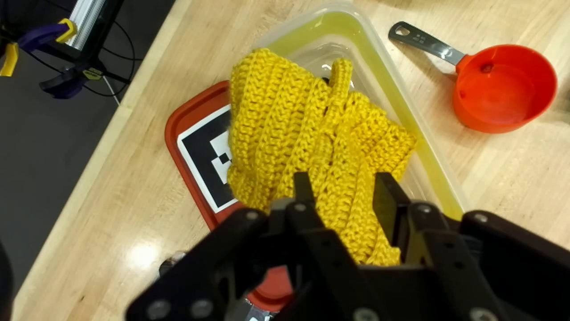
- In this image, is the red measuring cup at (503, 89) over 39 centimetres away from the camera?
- No
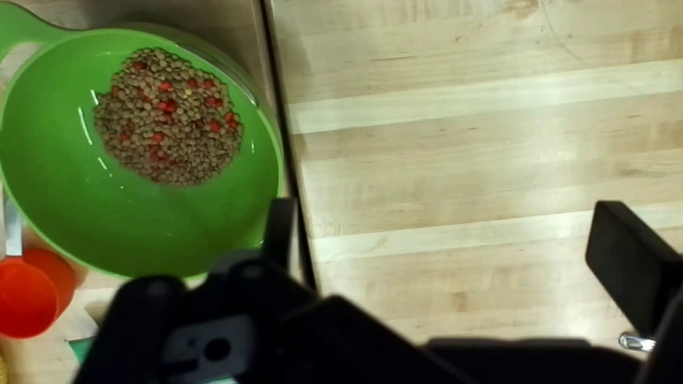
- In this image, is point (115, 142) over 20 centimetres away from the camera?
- Yes
